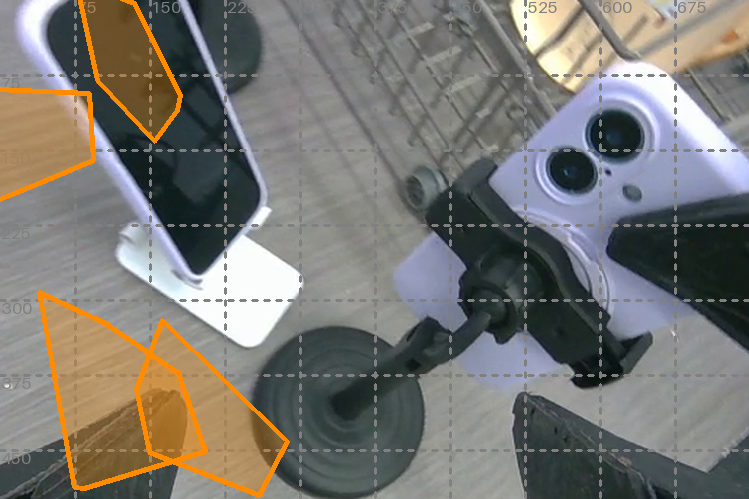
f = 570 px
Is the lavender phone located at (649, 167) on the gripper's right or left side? right
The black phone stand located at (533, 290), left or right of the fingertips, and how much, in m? 0.061 meters right
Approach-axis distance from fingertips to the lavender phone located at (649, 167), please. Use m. 0.051 meters
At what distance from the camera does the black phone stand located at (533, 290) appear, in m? 0.186 meters
